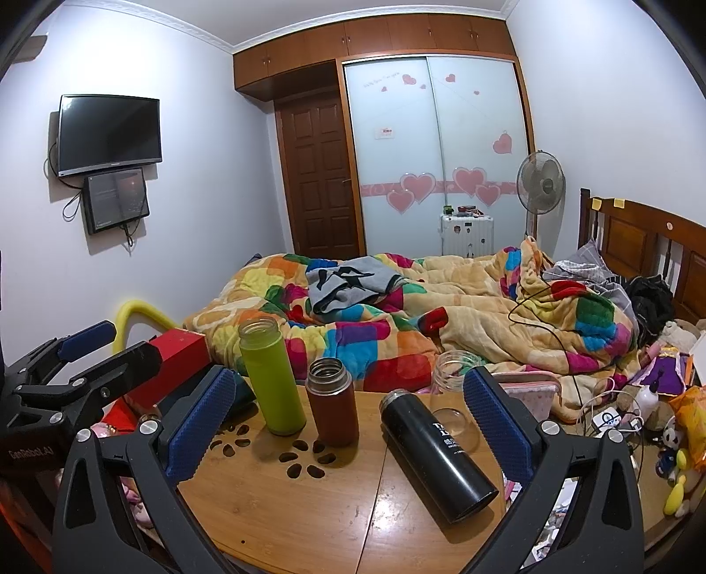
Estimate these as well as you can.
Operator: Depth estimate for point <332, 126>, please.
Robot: It's roughly 2.478 meters from the lens.
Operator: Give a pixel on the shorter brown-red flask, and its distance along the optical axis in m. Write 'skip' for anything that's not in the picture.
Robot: <332, 402>, 0.313 meters
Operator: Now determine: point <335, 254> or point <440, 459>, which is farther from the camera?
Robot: It's point <335, 254>.
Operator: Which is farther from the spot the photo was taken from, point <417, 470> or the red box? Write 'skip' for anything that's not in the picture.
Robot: The red box is further away.
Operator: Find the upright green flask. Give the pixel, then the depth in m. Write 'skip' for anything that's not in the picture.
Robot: <270, 378>, 0.337 meters
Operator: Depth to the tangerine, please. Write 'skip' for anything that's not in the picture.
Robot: skip
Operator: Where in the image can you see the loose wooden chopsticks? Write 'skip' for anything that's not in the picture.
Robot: skip
